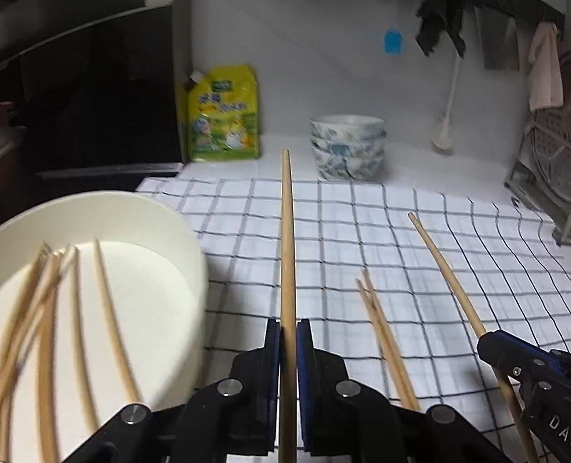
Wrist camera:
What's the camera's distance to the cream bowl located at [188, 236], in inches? 9.0 inches
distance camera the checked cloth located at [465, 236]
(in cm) 38.1 centimeters
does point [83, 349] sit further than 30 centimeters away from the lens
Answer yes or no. No
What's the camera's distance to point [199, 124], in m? 0.523 meters
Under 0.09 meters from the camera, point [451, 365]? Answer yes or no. No
